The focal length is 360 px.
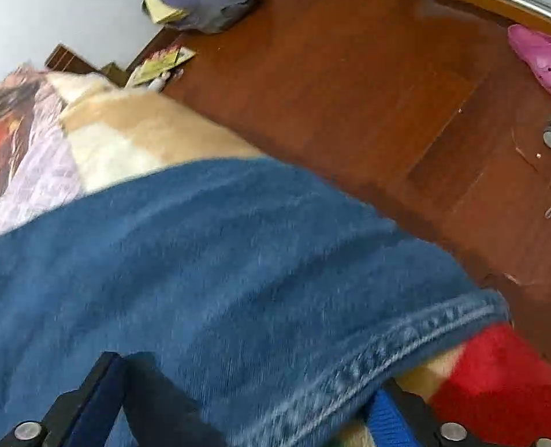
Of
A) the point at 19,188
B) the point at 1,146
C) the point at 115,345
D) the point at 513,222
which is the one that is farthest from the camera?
the point at 513,222

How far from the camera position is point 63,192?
0.602ft

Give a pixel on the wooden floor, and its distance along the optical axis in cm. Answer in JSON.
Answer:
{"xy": [364, 88], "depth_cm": 81.4}

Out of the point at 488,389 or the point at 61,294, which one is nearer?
the point at 488,389

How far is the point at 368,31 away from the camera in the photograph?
0.881 m

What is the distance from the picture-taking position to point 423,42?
783 mm

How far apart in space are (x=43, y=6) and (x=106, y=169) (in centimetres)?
133.2

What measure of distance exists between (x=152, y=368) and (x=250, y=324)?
0.116 feet

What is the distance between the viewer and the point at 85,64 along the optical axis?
70.9cm

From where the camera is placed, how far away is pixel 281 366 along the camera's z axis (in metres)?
0.099

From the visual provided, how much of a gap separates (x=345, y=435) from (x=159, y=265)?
3.59 inches

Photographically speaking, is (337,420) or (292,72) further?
(292,72)

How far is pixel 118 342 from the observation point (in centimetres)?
11.1

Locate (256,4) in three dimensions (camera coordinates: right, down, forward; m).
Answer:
(-0.048, -0.854, 1.190)

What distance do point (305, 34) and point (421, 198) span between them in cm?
65.6

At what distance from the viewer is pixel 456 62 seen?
718 millimetres

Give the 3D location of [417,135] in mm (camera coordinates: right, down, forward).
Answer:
(303, -192, 705)

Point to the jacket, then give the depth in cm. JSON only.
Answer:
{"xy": [190, 290], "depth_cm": 12.3}

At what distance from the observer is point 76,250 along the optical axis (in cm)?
14.0
